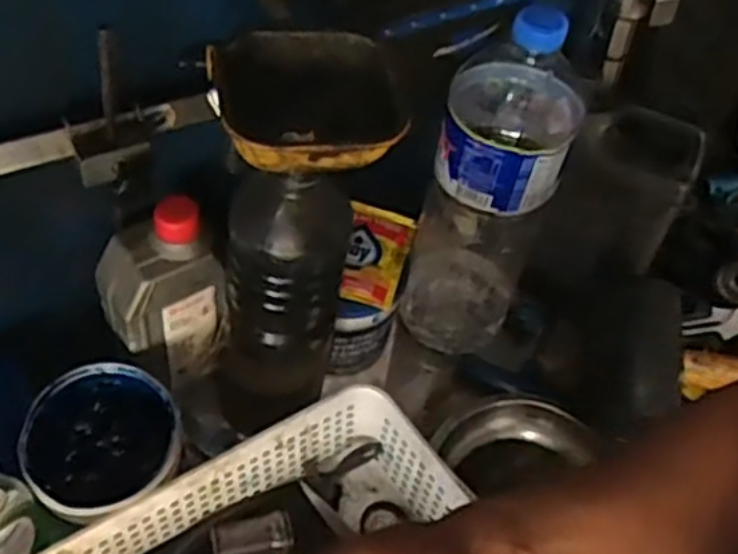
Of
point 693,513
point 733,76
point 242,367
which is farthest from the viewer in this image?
point 733,76

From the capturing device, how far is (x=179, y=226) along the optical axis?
1.718ft

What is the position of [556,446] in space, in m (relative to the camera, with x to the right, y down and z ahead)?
(0.142, 0.128, 0.651)

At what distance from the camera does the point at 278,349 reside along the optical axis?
541mm

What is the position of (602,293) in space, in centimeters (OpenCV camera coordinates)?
(17.6, 1.2, 64.7)

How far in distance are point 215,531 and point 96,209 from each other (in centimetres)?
23.0

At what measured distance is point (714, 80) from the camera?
758mm

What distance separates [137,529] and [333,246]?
222 mm

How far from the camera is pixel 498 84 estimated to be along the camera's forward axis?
1.902ft

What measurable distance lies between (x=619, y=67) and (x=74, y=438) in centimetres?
49.9

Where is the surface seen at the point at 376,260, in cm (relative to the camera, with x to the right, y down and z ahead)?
(0.5, -1.3, 63.2)

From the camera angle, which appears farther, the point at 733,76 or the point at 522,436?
the point at 733,76

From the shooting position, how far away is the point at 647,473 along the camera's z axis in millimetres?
400

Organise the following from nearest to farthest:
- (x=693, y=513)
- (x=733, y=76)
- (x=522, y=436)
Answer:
(x=693, y=513) < (x=522, y=436) < (x=733, y=76)

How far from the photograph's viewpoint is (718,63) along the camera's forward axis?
2.465 feet

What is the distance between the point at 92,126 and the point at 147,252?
104mm

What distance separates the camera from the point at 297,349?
0.55 metres

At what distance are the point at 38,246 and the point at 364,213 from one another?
0.26 m

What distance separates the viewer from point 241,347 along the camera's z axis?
53.5cm

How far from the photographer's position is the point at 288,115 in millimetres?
443

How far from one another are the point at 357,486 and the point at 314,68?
0.32m

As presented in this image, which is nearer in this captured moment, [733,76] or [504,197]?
[504,197]

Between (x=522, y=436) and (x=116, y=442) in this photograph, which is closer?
(x=116, y=442)
